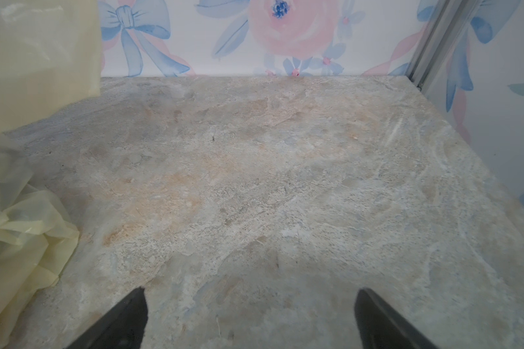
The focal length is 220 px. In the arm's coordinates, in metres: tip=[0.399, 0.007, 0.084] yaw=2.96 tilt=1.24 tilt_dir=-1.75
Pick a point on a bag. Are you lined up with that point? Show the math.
Bag: at (4, 217)
Going straight down, the gripper lands at: (250, 338)
Offset right in the picture: about -0.169 m
Offset up in the picture: about 0.058 m
Picture right, in the arm's axes = (cos(yaw), sin(yaw)) = (cos(2.96), sin(2.96)) = (-0.984, 0.181)
Picture up, in the arm's axes = (-sin(yaw), cos(yaw)) = (-0.181, -0.984)
Move = offset right * picture right + offset up * picture up = -0.169 * (-0.984, 0.181) + 0.058 * (-0.181, -0.984) = (0.156, -0.088) m
New position = tip + move = (0.399, 0.007) + (0.156, -0.088) = (0.555, -0.081) m
Length of the move = sqrt(0.156^2 + (-0.088)^2) = 0.179 m
Lined up (within 0.02 m)? 0.179 >= 0.02, so no
